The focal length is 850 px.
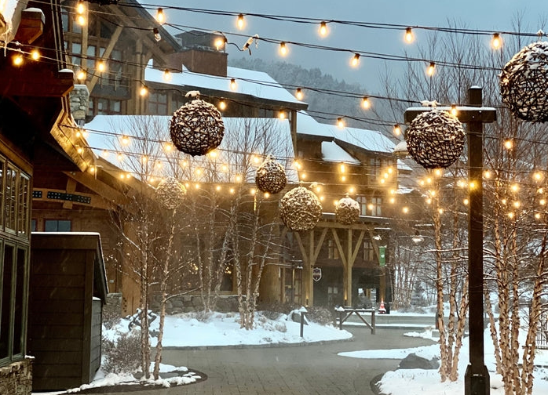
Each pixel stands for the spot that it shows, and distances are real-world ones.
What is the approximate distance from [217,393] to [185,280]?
16789mm

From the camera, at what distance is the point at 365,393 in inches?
543

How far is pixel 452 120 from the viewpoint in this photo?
984 centimetres

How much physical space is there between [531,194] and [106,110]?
25586 millimetres

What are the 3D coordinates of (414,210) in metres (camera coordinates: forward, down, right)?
(31.07, 0.47, 5.14)

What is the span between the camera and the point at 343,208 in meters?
18.5

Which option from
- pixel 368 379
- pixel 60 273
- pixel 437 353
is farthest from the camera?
pixel 437 353

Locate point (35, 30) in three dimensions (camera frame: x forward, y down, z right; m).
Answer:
(9.15, -1.81, -2.59)

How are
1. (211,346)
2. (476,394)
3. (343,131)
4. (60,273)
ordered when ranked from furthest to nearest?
(343,131) → (211,346) → (60,273) → (476,394)

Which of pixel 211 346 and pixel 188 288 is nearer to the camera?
pixel 211 346

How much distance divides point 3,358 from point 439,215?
300 inches

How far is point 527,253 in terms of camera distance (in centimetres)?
1292

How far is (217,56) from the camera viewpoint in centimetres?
4241

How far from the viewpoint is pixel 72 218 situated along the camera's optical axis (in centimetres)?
2526

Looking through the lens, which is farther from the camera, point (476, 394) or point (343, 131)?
point (343, 131)

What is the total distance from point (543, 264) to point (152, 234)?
7.68 metres

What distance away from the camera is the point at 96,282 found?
14489mm

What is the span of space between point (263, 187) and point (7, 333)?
492 centimetres

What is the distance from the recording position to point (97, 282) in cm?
1443

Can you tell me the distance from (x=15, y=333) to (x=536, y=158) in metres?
7.87

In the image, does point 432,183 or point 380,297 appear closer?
point 432,183

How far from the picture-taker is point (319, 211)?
17.0 meters

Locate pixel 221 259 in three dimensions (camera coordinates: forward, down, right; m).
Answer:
(27.96, 2.06, -1.72)
